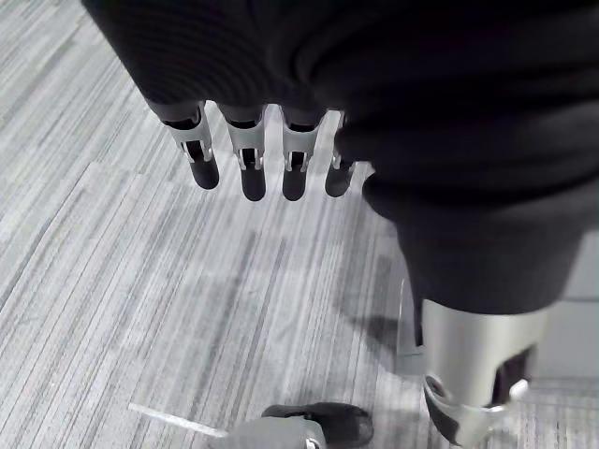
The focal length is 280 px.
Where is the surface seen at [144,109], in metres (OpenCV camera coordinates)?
(-0.417, -0.316, 0.727)

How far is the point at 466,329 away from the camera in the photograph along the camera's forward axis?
0.066 meters

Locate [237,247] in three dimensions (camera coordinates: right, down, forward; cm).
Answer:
(-14.6, 3.0, 59.3)

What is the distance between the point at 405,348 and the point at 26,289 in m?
0.734

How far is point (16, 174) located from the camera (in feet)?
2.118

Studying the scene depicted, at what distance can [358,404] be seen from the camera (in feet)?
1.607

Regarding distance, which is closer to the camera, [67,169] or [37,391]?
[37,391]

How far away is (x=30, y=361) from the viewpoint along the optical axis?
496 mm

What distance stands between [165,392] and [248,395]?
0.468 ft

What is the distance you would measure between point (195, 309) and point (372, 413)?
1.216 ft

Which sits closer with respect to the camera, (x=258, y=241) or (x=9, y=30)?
(x=258, y=241)

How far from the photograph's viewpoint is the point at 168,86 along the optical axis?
0.264 feet

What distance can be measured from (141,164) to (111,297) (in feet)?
1.018

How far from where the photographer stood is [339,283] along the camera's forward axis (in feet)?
1.865

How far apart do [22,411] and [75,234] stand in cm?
32.4

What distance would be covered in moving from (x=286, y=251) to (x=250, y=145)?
1.469 feet

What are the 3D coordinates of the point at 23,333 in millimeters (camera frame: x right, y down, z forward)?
(-520, 184, 514)

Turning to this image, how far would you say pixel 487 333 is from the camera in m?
0.064

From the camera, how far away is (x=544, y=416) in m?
0.501

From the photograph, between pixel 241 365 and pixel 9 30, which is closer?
pixel 241 365

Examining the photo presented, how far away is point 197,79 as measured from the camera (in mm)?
75
